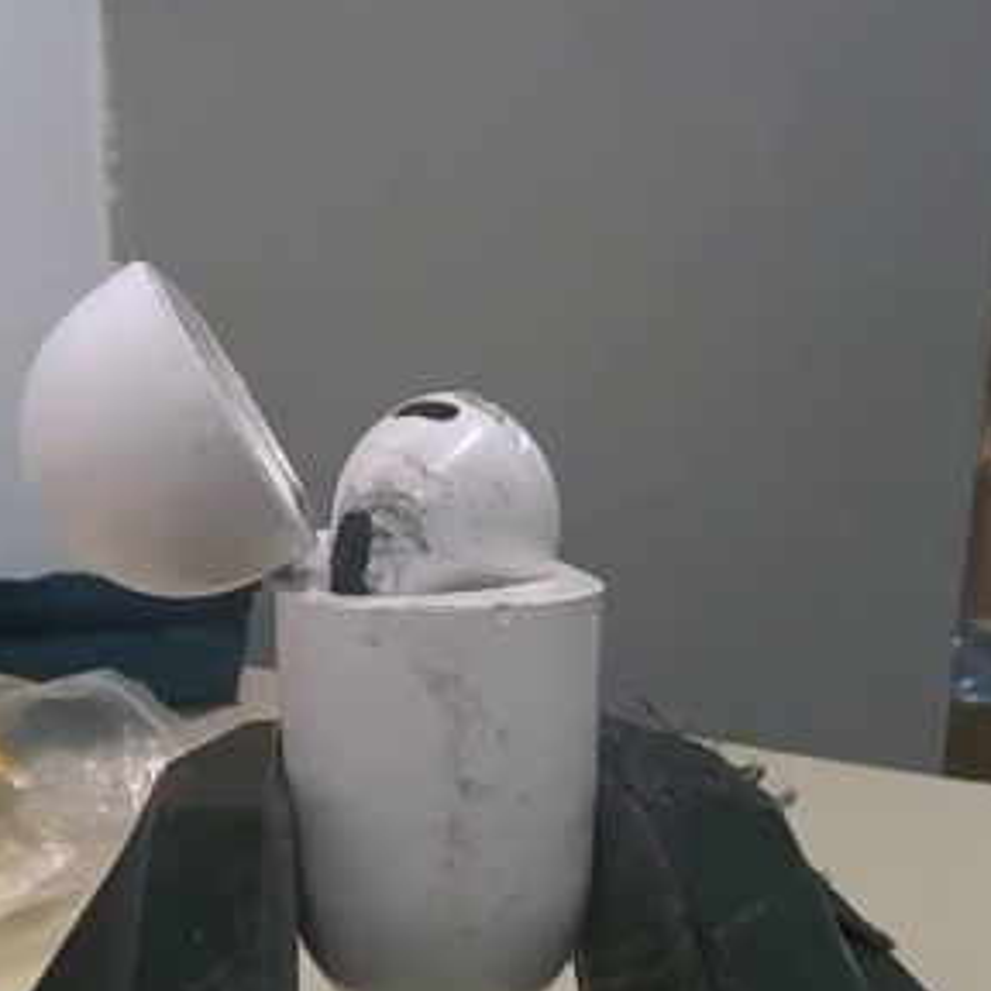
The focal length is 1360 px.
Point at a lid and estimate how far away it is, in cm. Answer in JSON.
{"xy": [166, 483], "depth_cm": 8.5}
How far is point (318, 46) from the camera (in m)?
0.812
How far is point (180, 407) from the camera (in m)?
0.084
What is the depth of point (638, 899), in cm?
7.7
